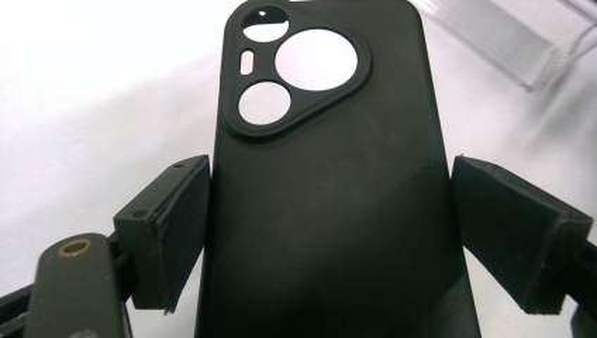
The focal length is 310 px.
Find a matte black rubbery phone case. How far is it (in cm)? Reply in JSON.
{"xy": [334, 258], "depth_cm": 8.8}
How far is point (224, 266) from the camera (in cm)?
9.0
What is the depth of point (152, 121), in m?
0.200
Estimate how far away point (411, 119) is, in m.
0.098
